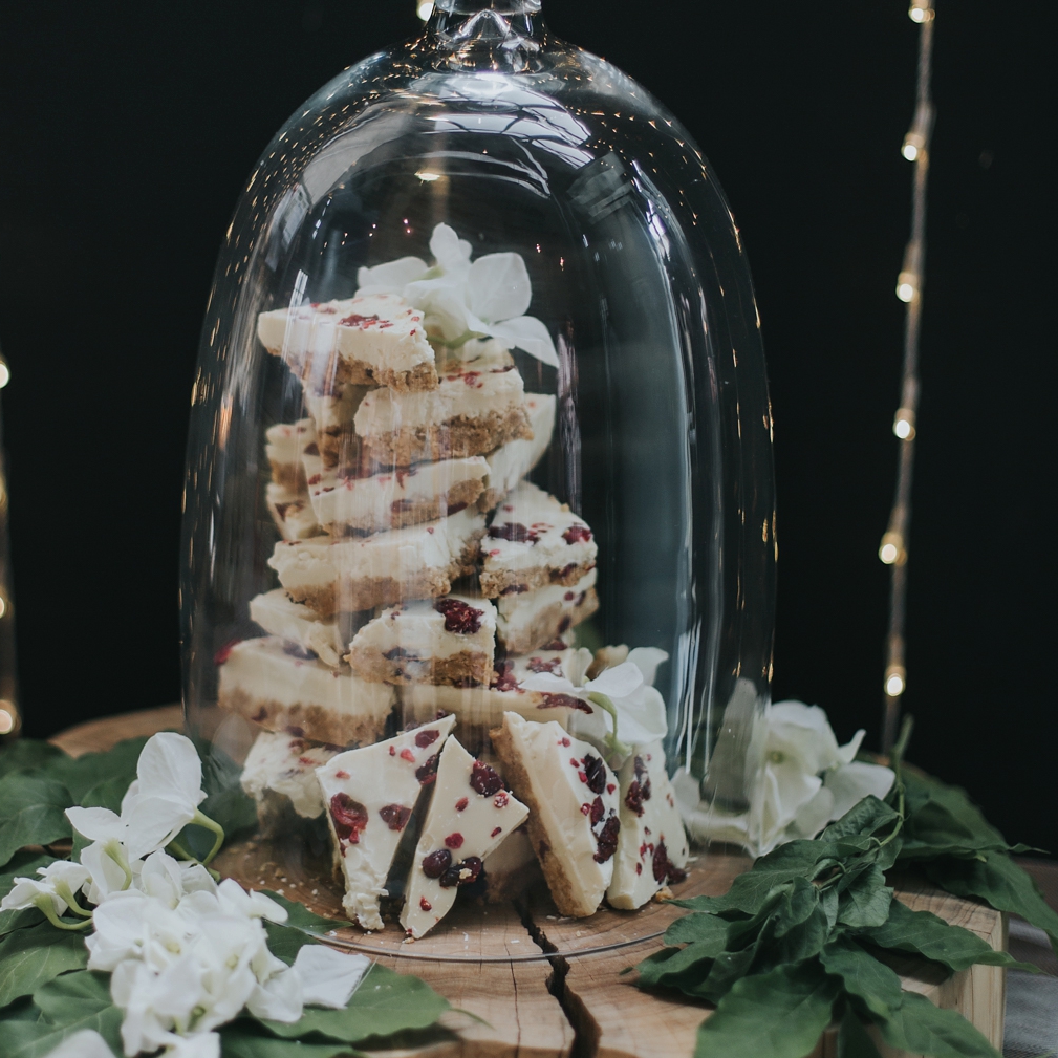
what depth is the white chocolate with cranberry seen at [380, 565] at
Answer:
78.5 centimetres
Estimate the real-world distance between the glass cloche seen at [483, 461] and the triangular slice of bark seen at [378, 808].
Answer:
12.4 centimetres
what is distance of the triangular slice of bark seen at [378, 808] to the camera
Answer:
77.5 centimetres
